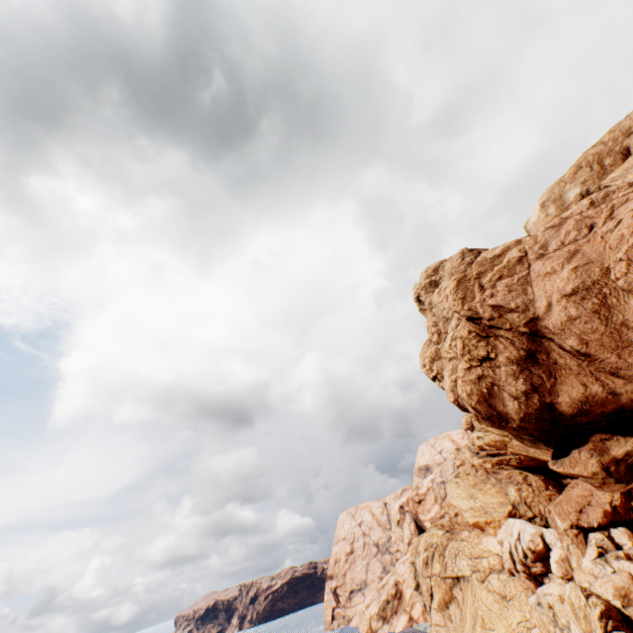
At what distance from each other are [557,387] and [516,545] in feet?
167

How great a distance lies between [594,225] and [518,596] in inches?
2480

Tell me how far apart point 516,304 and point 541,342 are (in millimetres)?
2613

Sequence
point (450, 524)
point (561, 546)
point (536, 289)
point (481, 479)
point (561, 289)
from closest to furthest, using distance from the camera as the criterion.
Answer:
point (561, 289), point (536, 289), point (561, 546), point (481, 479), point (450, 524)

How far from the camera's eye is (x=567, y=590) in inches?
1394

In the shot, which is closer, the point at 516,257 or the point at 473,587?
the point at 516,257

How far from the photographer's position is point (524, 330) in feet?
62.7

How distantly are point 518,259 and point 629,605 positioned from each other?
42260mm

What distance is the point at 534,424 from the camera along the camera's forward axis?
65.4ft

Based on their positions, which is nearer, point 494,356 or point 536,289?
point 536,289

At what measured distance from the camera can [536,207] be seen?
30344 millimetres

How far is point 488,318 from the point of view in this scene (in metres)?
20.8

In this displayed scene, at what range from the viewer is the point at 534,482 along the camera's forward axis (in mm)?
53094

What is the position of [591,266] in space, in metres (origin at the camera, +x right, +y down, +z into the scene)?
(14.22, -2.58, 16.34)

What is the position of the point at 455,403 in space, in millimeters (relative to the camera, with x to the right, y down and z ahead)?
(10352, 6447, 23578)

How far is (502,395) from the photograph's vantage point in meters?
20.4

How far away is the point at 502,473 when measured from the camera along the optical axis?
188 feet

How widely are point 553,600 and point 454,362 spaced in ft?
140

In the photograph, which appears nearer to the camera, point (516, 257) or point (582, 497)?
point (516, 257)

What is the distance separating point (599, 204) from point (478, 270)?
23.2 feet

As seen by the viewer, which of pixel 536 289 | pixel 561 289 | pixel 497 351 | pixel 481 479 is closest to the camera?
pixel 561 289

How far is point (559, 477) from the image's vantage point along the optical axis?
52438 millimetres

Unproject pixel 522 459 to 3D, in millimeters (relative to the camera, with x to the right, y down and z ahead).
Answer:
(35388, 24525, 54312)
